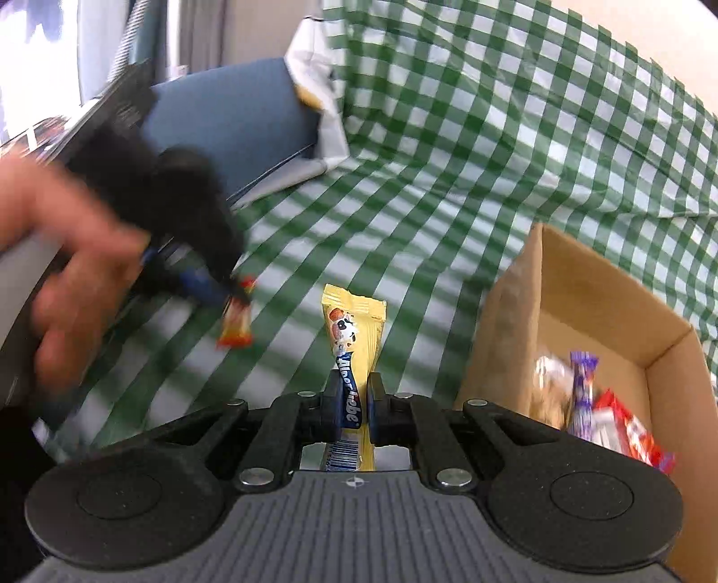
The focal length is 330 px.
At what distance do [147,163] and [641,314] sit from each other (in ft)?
1.72

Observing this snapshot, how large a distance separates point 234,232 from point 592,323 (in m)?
0.44

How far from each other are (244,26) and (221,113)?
2.123 ft

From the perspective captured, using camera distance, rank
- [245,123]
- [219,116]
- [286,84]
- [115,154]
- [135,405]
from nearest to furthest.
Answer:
1. [115,154]
2. [135,405]
3. [219,116]
4. [245,123]
5. [286,84]

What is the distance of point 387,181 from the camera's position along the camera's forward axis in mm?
515

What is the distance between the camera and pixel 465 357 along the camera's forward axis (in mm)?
328

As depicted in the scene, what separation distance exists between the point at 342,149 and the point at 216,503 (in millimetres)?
481

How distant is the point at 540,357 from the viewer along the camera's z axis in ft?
0.83

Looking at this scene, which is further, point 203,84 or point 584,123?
point 584,123

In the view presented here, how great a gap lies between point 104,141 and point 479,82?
54.6 cm

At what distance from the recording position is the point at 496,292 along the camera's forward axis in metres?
0.34

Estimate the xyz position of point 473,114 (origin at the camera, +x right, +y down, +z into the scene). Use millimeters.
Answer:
(186, -306, 466)

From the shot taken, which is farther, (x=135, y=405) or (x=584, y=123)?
(x=584, y=123)

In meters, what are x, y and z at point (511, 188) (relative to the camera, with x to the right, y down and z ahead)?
(0.263, -0.196, 0.516)

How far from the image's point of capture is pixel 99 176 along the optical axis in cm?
11.0

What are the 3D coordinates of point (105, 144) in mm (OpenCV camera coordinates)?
(-112, -69, 103)

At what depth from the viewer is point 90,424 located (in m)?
0.16

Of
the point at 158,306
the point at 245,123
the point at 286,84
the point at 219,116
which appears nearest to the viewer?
the point at 158,306

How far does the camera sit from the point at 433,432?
0.07 metres

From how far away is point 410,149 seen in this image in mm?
549

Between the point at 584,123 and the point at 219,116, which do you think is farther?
the point at 584,123

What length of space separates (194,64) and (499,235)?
34.78 inches

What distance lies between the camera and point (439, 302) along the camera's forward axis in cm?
37.1
